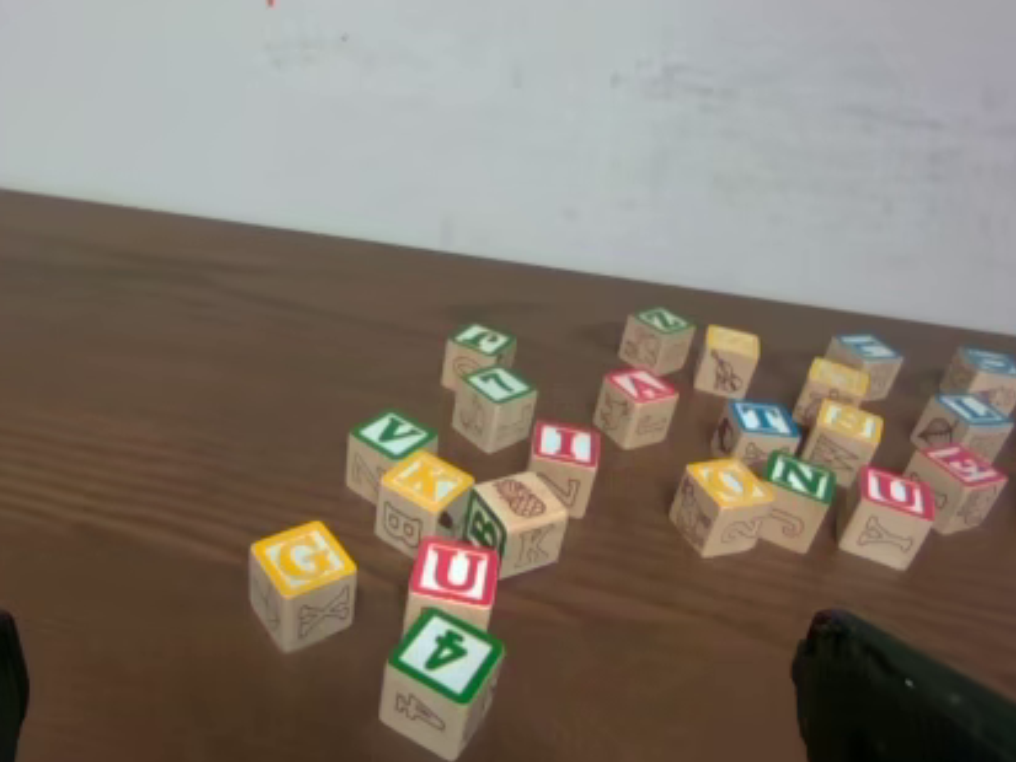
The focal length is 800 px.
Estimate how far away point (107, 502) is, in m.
0.351
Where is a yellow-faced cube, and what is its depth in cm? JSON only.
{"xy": [729, 357], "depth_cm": 46.2}
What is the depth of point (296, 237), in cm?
62.2
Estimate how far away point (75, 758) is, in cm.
25.0
